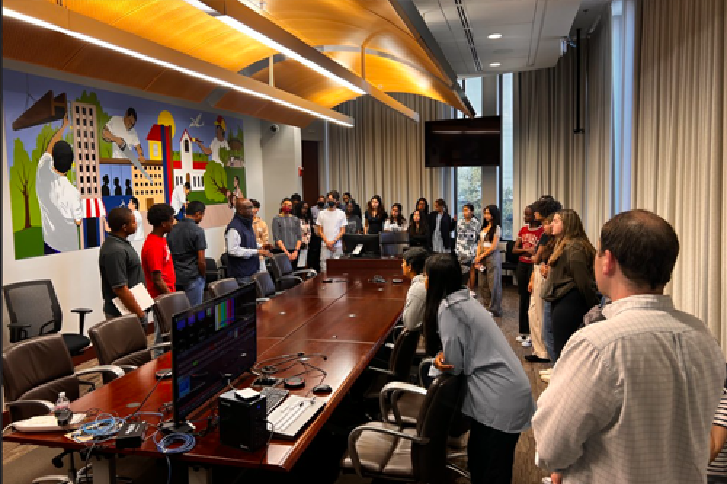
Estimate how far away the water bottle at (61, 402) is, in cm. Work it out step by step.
Edge pixels: (61, 391), (61, 409)
True size: about 8.5 cm
Apparent size = 409 - 391 = 18 px
Focal length: about 550 px
Depth = focal length * true size / apparent size = 550 * 8.5 / 18 = 259.7 cm
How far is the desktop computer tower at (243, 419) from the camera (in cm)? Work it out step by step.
Edge pixels: (244, 388), (245, 450)
True size: about 25.4 cm
Apparent size = sqrt((245 - 244)^2 + (450 - 388)^2) = 62 px
Depth = focal length * true size / apparent size = 550 * 25.4 / 62 = 225.3 cm
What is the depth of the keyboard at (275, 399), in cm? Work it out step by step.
Edge pixels: (260, 392), (289, 392)
True size: about 14.4 cm
Apparent size = 289 - 260 = 29 px
Depth = focal length * true size / apparent size = 550 * 14.4 / 29 = 273.1 cm
